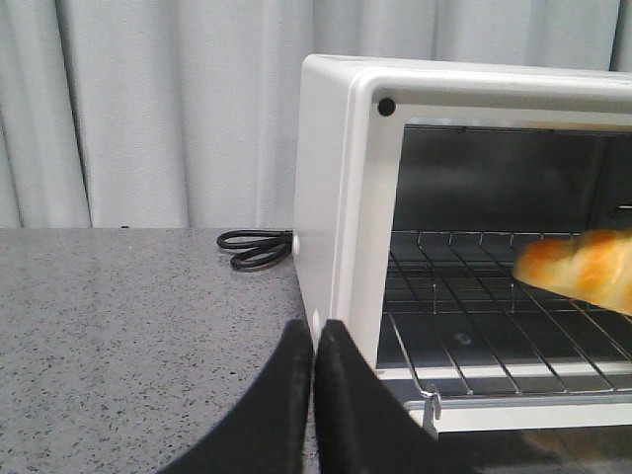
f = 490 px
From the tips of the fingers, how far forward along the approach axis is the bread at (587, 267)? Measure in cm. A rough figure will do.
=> Approx. 16 cm
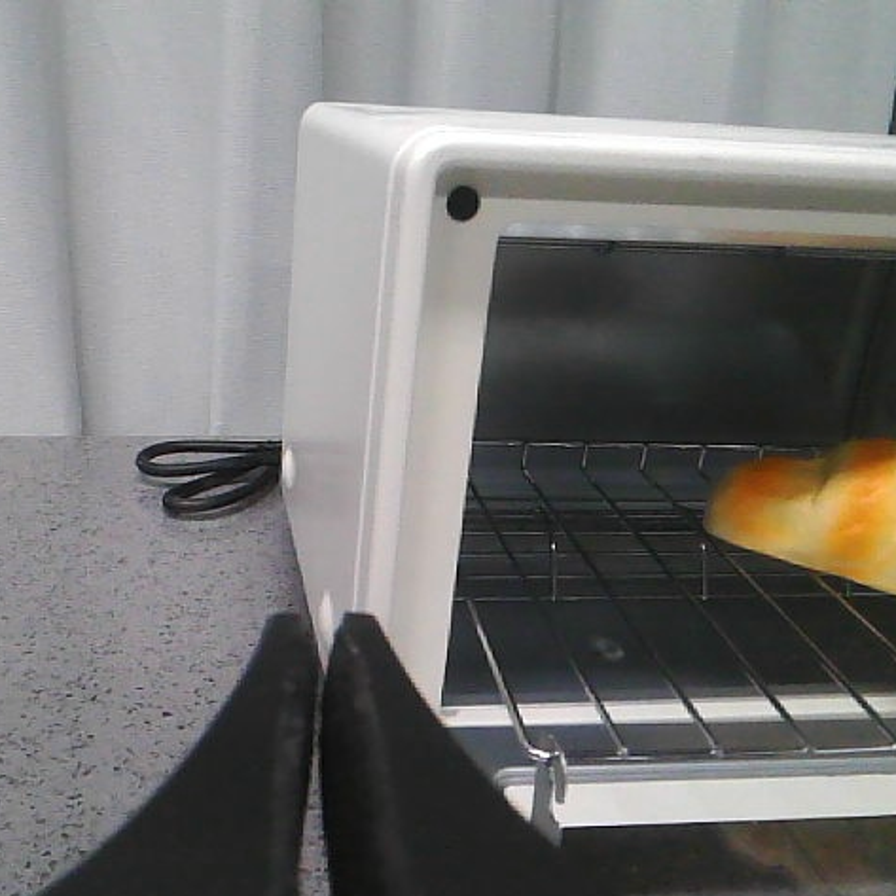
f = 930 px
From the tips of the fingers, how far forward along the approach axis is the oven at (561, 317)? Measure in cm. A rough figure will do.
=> Approx. 36 cm
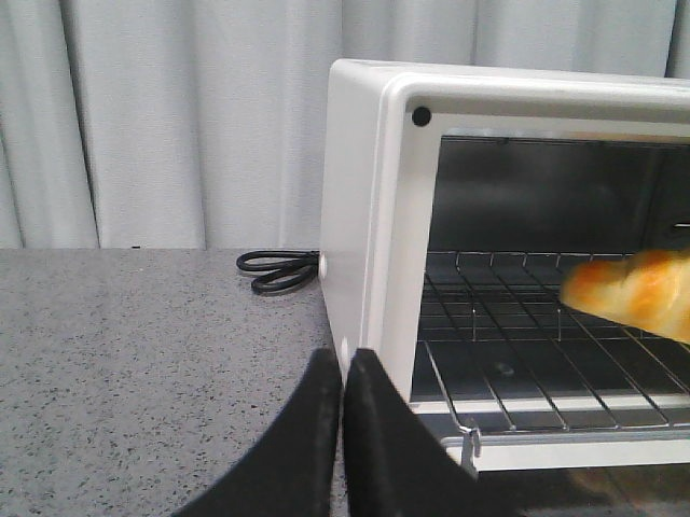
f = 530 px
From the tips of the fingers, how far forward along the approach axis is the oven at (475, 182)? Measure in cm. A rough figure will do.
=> Approx. 37 cm
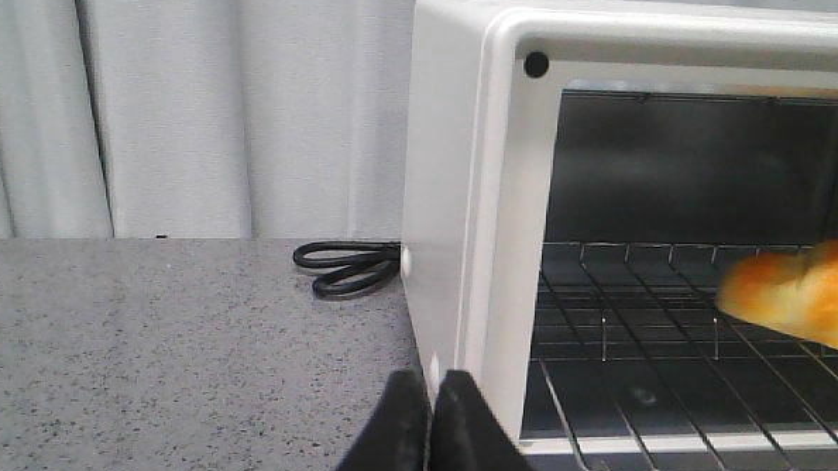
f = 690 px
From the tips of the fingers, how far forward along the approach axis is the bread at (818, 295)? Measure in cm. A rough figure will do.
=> Approx. 16 cm
